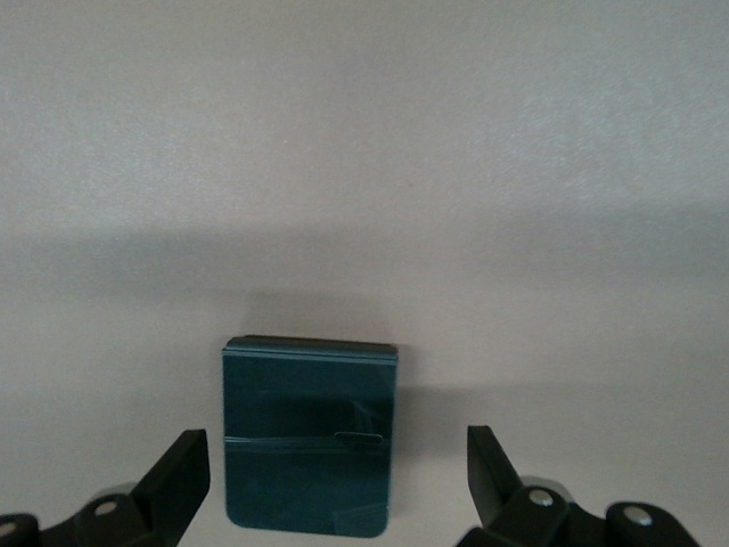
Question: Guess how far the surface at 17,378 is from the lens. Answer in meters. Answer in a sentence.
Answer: The camera is separated from the surface at 17,378 by 0.199 m.

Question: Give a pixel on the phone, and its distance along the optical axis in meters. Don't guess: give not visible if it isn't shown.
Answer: 309,438, 0.178 m

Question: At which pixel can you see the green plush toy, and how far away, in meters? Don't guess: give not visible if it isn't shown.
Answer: not visible

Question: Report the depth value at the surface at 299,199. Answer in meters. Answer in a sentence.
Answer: The surface at 299,199 lies at roughly 0.180 m from the camera.

